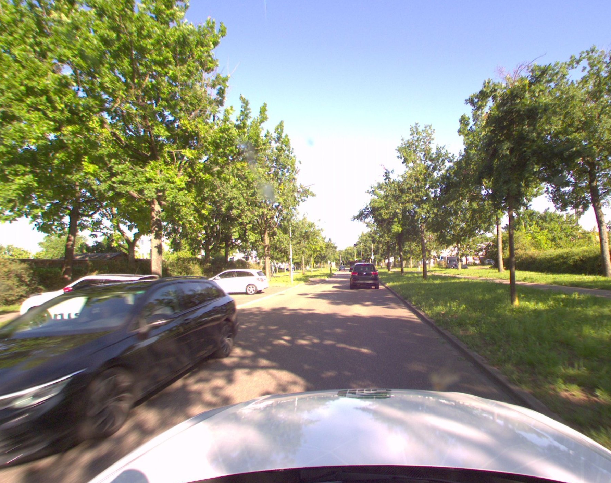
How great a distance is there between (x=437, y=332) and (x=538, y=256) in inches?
1202

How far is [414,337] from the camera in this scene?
260 inches

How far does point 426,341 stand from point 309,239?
42.6m

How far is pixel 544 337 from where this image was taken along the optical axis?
480 centimetres

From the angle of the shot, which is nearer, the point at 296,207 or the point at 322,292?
the point at 322,292

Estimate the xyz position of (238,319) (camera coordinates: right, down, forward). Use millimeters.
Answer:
(-1230, 1478, 6541)

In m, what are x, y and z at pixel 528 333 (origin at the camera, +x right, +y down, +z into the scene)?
(3.92, 1.59, 5.19)

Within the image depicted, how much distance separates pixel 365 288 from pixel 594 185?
1334 cm

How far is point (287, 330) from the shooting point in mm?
8193

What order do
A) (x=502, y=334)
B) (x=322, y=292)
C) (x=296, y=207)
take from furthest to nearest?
(x=296, y=207), (x=322, y=292), (x=502, y=334)

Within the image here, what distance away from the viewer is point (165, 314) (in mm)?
4358

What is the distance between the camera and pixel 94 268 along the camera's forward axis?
2235cm

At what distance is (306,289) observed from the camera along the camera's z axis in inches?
922

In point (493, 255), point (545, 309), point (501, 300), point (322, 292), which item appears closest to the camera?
point (545, 309)

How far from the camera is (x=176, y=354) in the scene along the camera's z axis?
180 inches

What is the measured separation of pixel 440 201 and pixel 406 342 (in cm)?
1512

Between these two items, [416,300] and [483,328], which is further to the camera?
[416,300]

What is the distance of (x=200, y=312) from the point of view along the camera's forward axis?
195 inches

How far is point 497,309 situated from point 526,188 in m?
4.65

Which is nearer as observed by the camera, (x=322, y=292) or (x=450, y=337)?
(x=450, y=337)

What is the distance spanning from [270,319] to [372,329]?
363 cm

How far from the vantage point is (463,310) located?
7873 mm

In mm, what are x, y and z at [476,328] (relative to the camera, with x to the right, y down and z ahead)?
(3469, 1737, 6185)
